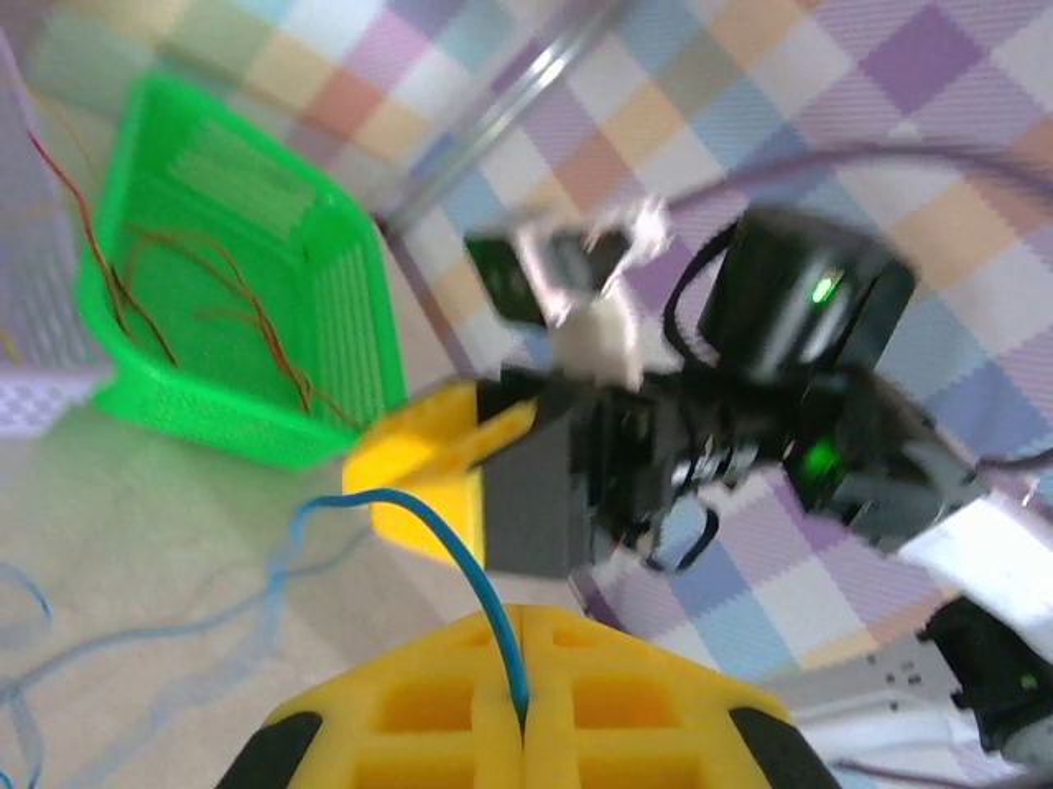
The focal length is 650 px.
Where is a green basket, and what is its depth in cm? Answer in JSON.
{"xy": [231, 419], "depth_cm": 45.6}
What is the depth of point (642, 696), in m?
0.071
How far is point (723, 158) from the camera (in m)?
0.798
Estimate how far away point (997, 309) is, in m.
0.657
